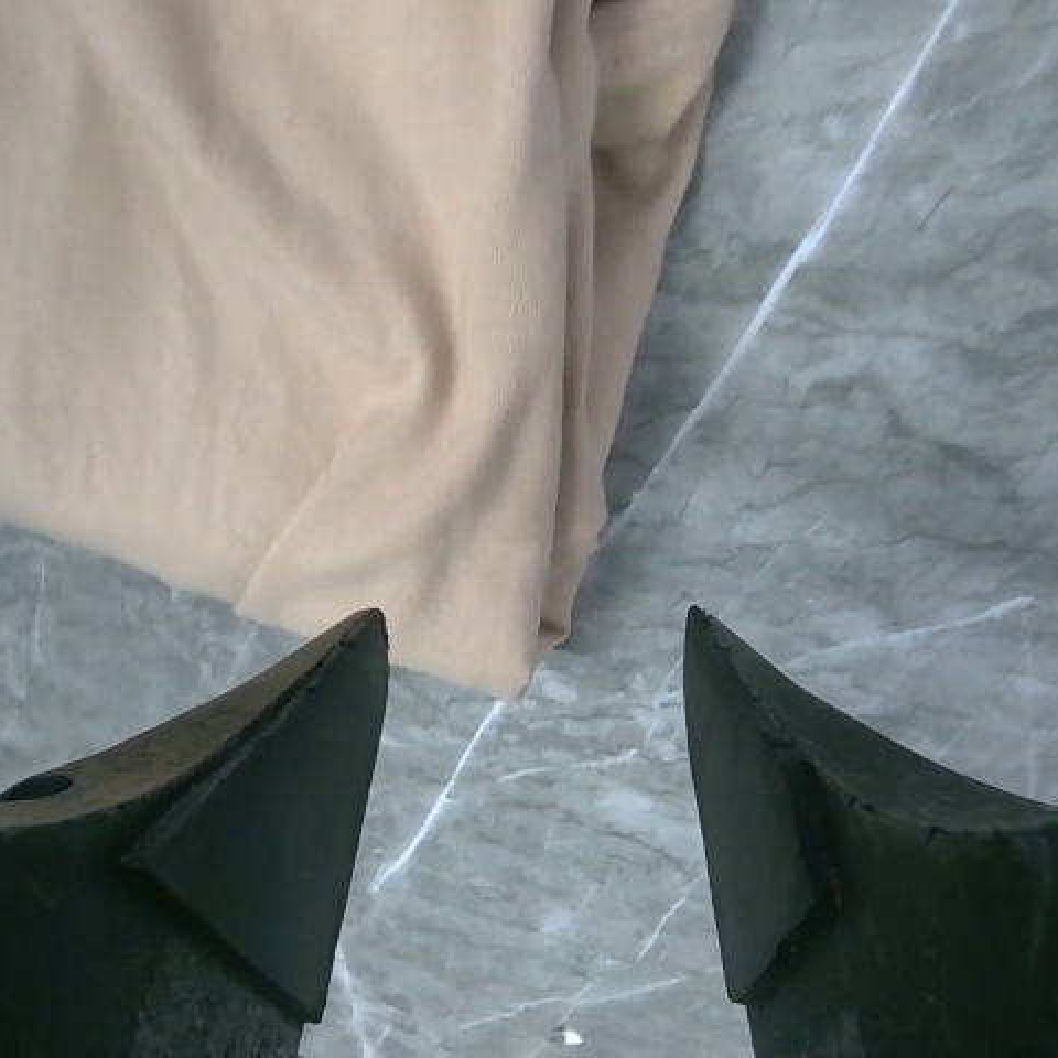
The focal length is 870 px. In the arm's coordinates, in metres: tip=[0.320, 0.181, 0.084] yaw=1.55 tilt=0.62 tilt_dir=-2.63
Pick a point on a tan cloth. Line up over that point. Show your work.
Tan cloth: pixel (247, 298)
Going straight down, the gripper lands at: (642, 504)
Offset right in the image ~ -0.083 m
Offset up in the image ~ 0.049 m
Image right, in the arm's axes = (cos(yaw), sin(yaw)) = (cos(1.55), sin(1.55)) = (0.021, 1.000)
Image up, in the arm's axes = (-sin(yaw), cos(yaw)) = (-1.000, 0.021)
Move = offset right * image right + offset up * image up = -0.083 * (0.021, 1.000) + 0.049 * (-1.000, 0.021) = (-0.051, -0.082) m
Target = tip + move = (0.320, 0.181) + (-0.051, -0.082) = (0.269, 0.099) m
Distance to move = sqrt((-0.051)**2 + (-0.082)**2) = 0.097 m
Lined up before moving (within 0.02 m)? 0.097 >= 0.02, so no
